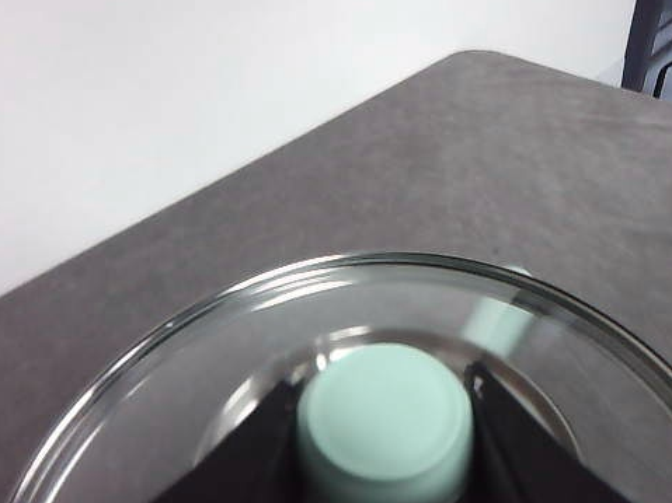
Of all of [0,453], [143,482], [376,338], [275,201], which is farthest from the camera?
[275,201]

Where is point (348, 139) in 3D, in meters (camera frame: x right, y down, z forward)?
(0.015, -0.129, 0.728)

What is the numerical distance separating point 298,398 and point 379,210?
0.52m

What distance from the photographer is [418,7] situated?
31.44 inches

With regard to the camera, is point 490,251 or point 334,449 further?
point 490,251

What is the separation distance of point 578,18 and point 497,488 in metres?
1.23

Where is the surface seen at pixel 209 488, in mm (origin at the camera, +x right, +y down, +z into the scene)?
(-16, 30, 83)

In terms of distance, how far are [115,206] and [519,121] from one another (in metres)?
0.45

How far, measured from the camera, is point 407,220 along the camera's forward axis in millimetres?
606

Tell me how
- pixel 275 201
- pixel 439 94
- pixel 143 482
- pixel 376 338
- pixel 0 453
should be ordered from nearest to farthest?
1. pixel 143 482
2. pixel 376 338
3. pixel 0 453
4. pixel 275 201
5. pixel 439 94

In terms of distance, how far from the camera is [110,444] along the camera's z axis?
6.18 inches

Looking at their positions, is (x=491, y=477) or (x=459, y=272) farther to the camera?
(x=459, y=272)

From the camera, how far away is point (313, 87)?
2.376ft

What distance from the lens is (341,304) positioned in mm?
189

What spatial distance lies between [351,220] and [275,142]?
163mm

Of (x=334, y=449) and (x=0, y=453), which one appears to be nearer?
(x=334, y=449)

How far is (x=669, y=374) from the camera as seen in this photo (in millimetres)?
155

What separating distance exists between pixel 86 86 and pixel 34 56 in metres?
0.05

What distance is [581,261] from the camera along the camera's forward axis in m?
0.55

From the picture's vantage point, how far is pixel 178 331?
0.18 metres

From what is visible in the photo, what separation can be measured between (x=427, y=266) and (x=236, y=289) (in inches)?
2.25

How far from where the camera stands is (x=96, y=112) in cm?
55.2

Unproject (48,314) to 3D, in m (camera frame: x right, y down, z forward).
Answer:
(-0.231, 0.051, 0.538)
